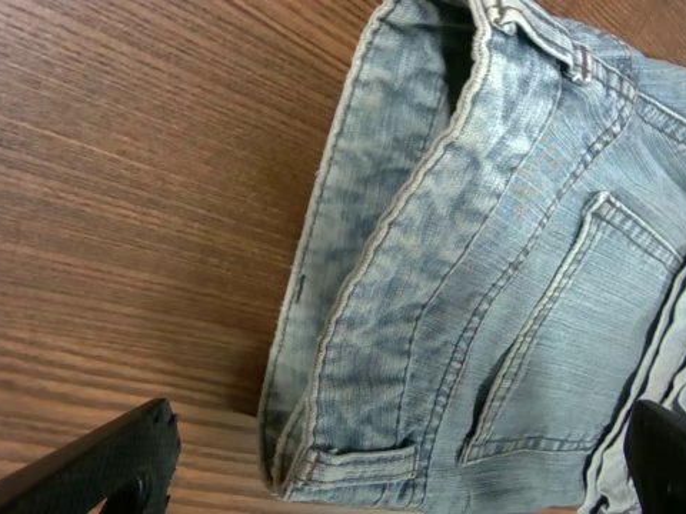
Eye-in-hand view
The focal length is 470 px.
Operator: Which lateral side of the pocket at column 573, row 354, as seen in the photo, are the fingertips on?
Robot: Left
Operator: Can you say whether moving the gripper left would take it toward the denim at column 580, row 250? Yes or no?
Robot: No
Operator: To place the denim at column 580, row 250 at the pocket at column 573, row 354, would a person move it down or up in the picture?
Robot: Down
